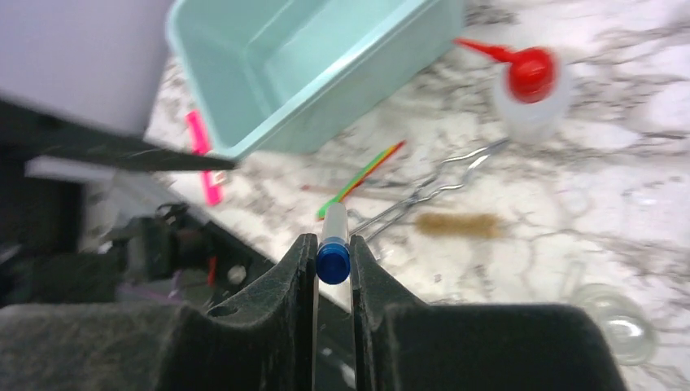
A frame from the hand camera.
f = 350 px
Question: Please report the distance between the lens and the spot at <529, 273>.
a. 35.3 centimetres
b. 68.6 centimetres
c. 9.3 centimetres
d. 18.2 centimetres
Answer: a

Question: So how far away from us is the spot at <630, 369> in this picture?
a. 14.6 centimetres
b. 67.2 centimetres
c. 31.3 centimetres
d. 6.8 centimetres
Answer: c

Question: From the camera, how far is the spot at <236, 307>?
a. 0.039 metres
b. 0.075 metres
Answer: b

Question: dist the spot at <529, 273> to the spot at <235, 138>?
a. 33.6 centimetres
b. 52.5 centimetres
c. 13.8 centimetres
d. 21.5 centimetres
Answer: a

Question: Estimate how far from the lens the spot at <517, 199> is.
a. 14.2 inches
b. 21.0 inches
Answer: a

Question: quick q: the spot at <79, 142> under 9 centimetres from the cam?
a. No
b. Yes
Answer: a

